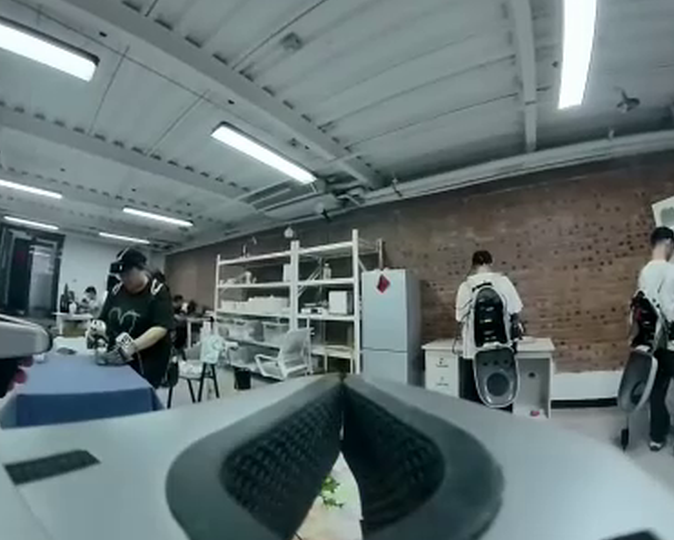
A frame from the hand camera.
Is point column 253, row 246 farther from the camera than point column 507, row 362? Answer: Yes.
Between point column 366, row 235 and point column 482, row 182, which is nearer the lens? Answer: Going with point column 482, row 182.
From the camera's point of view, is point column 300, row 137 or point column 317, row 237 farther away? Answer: I'd go with point column 317, row 237.
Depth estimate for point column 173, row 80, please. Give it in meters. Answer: Approximately 1.71 m.
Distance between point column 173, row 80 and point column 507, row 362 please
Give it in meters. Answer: Approximately 3.38 m.
